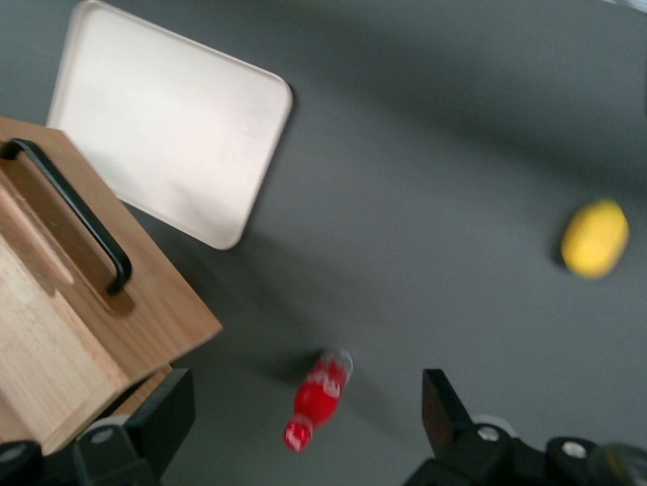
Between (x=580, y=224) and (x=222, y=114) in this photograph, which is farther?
(x=222, y=114)

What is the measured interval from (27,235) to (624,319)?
663 millimetres

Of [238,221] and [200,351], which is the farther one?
[200,351]

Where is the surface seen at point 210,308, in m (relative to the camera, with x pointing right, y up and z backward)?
(-0.188, -0.104, -0.625)

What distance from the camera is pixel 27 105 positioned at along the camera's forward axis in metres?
0.66

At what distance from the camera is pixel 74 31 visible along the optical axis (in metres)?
0.61

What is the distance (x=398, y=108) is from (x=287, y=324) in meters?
0.35

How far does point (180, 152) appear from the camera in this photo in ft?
1.97

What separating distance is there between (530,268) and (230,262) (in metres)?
0.43

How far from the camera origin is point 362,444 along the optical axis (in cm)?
59.5

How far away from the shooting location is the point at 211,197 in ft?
1.97

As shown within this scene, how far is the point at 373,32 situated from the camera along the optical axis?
51.6 centimetres

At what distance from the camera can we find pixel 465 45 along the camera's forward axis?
49.3 cm

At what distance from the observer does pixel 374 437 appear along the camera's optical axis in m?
0.59

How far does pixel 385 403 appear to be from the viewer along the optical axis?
0.58 m

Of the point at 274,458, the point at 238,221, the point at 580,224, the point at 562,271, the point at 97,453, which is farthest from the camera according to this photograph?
the point at 274,458

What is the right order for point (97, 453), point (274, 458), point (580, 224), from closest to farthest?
point (97, 453)
point (580, 224)
point (274, 458)

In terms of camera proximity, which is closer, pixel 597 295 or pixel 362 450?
pixel 597 295

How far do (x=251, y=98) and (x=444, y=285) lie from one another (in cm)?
38.3

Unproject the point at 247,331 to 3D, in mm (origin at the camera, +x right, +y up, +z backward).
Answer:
(-128, -139, -617)

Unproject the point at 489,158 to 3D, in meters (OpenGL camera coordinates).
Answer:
(0.210, 0.110, -0.504)

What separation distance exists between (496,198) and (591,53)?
0.20 meters

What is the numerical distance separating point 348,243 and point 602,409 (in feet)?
1.32
